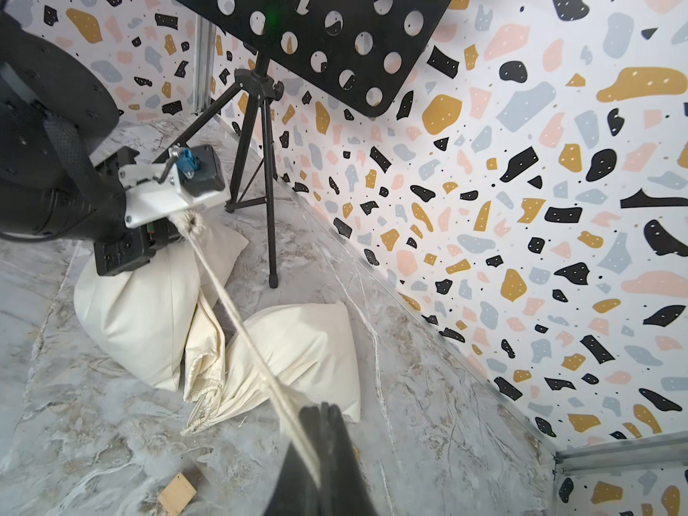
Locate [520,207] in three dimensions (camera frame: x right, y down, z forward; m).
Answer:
(0.299, -0.081, 0.520)

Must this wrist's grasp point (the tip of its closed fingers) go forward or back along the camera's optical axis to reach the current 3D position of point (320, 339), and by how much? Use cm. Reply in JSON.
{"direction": "forward", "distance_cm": 30.9}

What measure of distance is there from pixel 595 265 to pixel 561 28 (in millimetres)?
330

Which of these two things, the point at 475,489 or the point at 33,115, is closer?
the point at 33,115

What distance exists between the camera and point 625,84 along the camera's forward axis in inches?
15.72

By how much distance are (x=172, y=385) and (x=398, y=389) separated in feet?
1.27

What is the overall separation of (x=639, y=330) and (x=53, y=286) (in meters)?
0.91

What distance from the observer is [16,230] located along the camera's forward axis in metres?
0.18

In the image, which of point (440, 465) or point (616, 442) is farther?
point (616, 442)

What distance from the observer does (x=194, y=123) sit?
18.21 inches

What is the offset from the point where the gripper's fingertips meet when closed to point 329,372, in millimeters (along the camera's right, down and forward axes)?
(-15, 101, 315)

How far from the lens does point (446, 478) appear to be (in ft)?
1.65

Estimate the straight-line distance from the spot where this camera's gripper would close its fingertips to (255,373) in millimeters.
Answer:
329

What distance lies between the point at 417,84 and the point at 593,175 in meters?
0.30

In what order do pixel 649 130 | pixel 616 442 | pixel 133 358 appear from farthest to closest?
pixel 616 442
pixel 649 130
pixel 133 358

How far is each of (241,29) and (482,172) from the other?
1.413 ft

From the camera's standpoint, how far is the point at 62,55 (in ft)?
0.52

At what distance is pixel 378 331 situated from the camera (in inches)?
24.10

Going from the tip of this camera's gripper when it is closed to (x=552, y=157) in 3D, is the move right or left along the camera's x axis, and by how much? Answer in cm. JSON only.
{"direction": "right", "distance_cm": 32.4}

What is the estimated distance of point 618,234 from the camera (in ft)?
1.54

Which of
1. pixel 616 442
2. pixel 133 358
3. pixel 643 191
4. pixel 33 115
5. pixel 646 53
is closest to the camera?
pixel 33 115

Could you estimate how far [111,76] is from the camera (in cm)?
59.4

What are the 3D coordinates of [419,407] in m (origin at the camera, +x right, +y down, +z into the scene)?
(0.137, 0.261, 0.555)

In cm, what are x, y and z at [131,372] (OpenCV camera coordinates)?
(-28.0, 14.1, 35.9)

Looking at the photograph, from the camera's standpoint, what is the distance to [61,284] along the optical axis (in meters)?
0.40

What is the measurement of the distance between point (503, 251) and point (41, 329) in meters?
0.74
